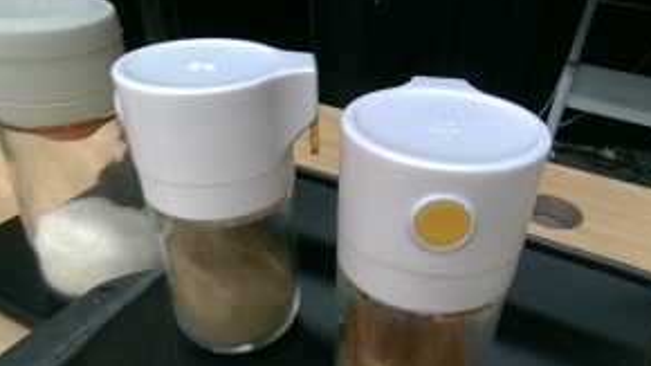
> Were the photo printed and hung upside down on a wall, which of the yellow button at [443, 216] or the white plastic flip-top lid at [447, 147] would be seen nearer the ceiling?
The yellow button
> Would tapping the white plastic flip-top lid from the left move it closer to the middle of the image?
No
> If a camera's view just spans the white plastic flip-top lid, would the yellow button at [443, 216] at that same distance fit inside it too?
Yes
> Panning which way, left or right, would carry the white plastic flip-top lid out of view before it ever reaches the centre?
Left
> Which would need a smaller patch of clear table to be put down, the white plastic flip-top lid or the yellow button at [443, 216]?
The yellow button
